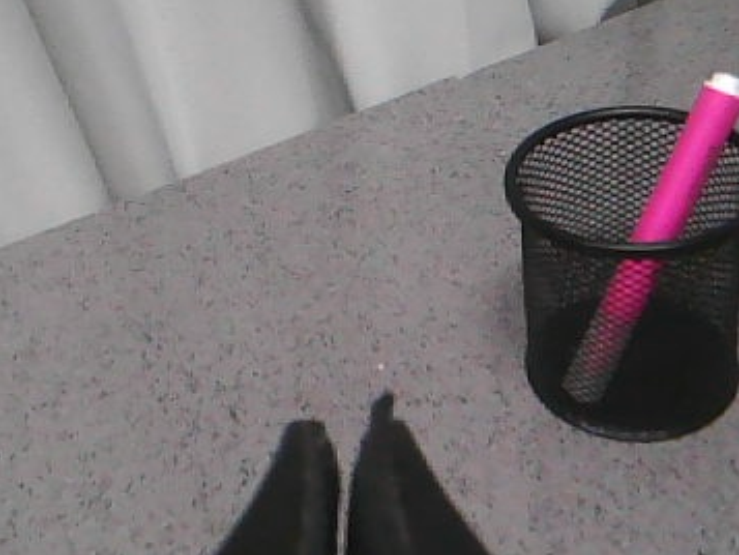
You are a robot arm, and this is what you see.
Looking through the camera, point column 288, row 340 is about 45.4 cm away.
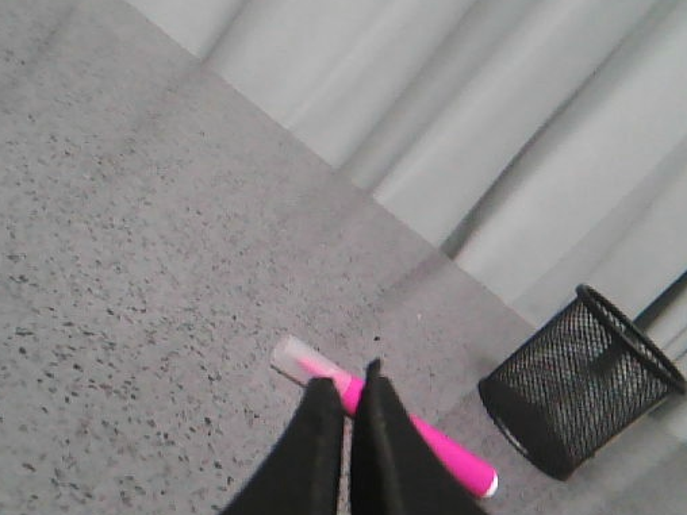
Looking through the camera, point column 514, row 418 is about 41.4 cm away.
